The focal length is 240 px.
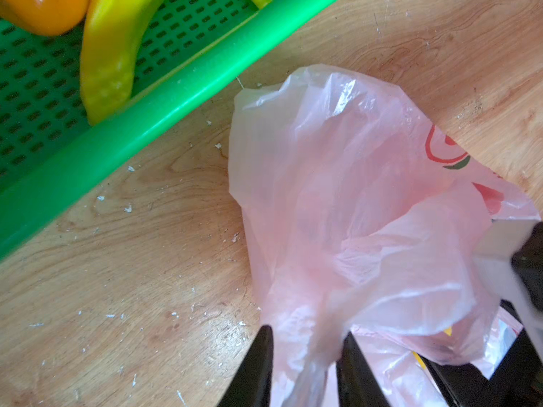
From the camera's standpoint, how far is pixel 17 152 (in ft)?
0.561

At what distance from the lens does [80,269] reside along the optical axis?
190 mm

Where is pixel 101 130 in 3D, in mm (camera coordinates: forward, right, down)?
(102, -65, -26)

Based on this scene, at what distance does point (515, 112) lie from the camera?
34.1cm

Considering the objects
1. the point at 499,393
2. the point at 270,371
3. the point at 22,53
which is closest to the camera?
the point at 270,371

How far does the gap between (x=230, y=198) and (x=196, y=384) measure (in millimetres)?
153

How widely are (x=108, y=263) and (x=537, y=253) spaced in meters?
0.251

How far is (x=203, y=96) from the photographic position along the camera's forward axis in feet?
0.366

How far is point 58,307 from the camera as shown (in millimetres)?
188

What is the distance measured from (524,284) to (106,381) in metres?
0.270

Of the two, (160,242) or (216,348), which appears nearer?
(160,242)

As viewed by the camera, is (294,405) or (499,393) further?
(499,393)

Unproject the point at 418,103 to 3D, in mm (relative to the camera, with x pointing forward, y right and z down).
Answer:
(275, 181, -115)

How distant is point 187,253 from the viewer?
21.0cm

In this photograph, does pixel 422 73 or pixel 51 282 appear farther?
pixel 422 73

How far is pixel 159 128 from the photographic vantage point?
0.108 m

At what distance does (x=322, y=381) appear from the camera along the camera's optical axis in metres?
0.083

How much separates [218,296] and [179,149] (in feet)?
0.396

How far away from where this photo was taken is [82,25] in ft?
0.572

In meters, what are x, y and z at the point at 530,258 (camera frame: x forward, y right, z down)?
(0.086, 0.106, 0.021)

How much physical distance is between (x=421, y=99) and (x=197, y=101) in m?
0.285

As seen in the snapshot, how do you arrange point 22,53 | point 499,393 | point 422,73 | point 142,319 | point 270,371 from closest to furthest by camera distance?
point 270,371 < point 499,393 < point 22,53 < point 142,319 < point 422,73

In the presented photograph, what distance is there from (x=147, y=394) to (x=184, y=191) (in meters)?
0.154
